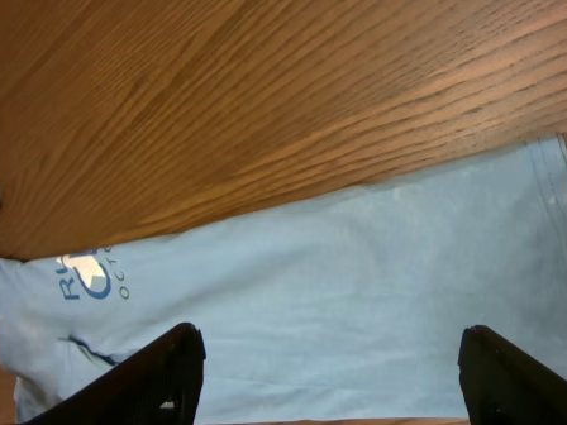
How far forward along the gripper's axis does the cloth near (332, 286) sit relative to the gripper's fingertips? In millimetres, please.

182 mm

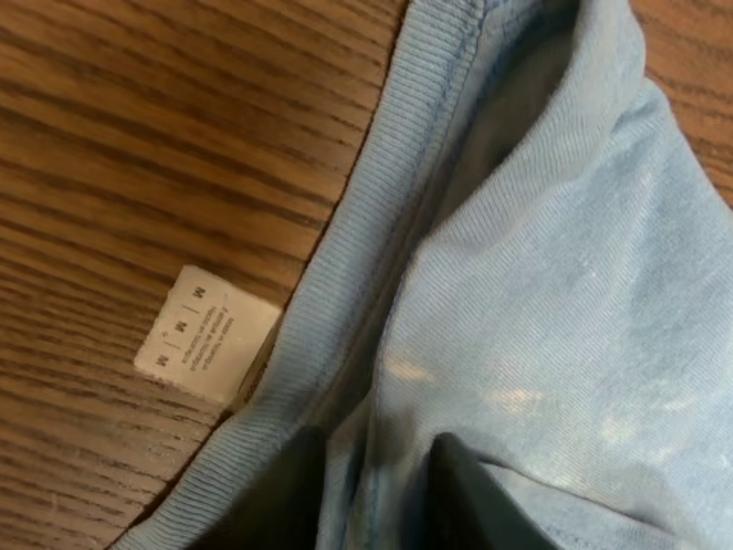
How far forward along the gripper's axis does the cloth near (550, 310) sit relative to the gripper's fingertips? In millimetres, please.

26 mm

